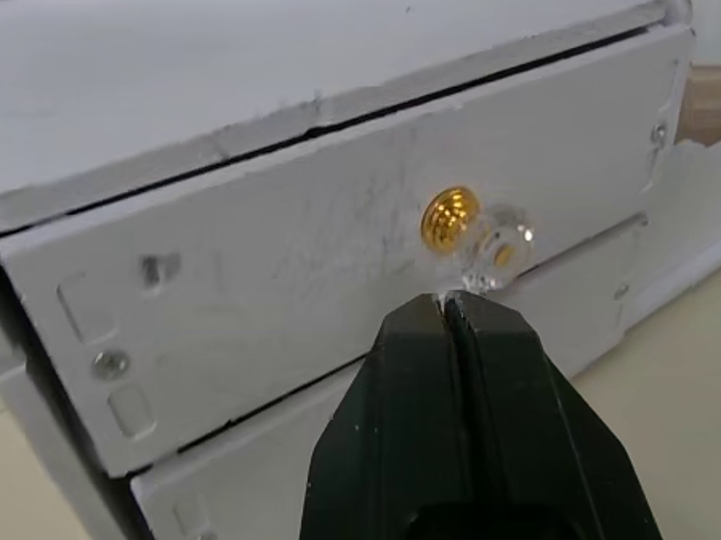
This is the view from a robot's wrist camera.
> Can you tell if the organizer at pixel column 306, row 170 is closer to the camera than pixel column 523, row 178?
Yep
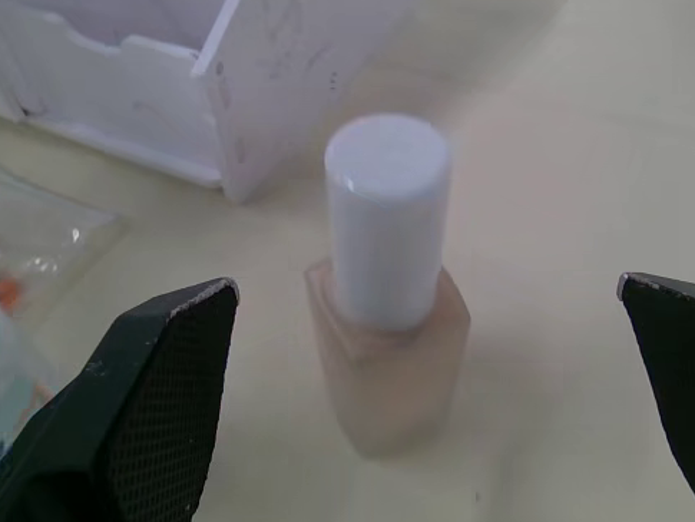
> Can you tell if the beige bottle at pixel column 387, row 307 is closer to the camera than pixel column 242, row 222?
Yep
